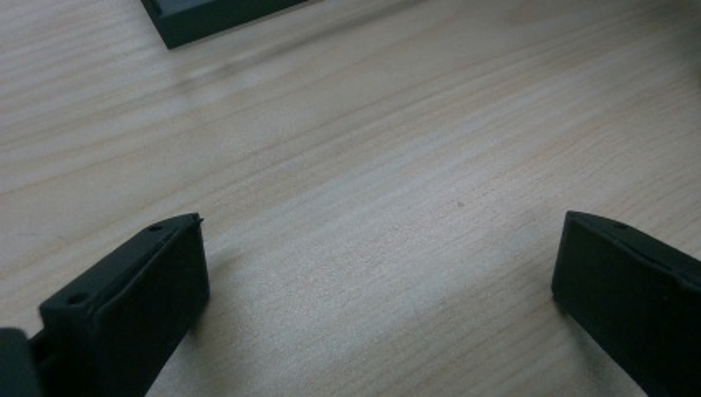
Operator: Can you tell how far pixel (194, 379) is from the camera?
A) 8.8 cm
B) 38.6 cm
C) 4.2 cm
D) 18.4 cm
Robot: A
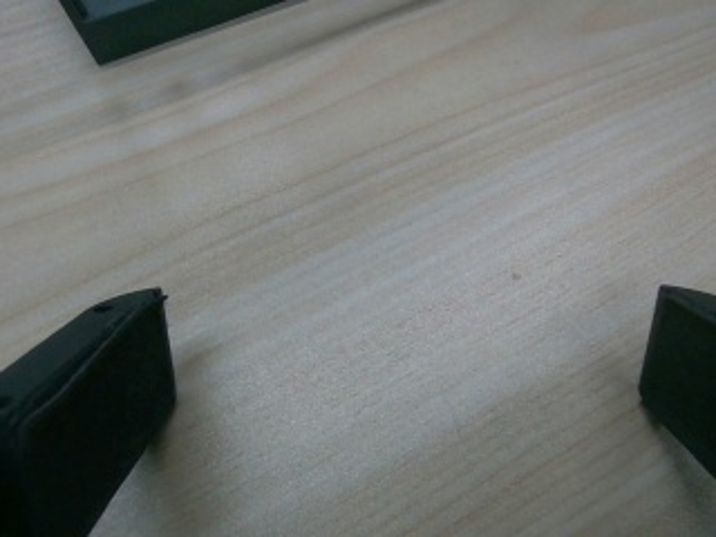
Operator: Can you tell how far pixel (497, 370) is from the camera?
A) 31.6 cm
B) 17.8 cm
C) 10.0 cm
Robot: C
